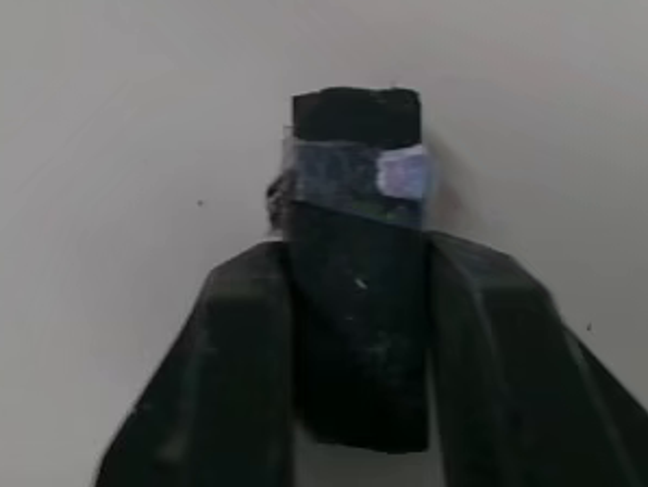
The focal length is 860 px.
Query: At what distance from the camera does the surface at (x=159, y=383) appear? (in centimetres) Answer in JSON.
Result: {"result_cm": 7.1}
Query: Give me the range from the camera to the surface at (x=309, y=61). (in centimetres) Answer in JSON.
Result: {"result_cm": 11.1}
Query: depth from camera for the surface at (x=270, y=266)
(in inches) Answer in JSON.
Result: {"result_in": 3.5}
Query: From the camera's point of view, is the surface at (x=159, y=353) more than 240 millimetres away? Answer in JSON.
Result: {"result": false}
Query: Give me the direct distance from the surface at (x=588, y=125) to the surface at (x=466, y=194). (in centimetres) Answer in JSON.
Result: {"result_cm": 1.8}
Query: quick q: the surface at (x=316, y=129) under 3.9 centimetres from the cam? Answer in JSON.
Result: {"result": false}
